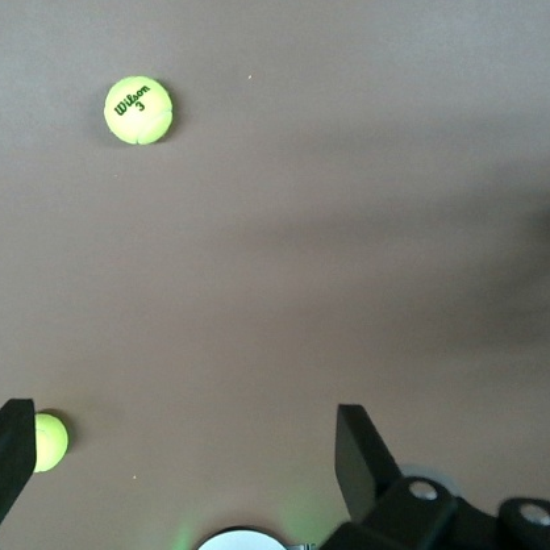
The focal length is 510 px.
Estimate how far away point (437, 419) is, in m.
0.665
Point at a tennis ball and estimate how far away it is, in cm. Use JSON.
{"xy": [137, 109], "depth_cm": 49.7}
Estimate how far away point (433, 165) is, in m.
0.579
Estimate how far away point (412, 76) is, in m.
0.553
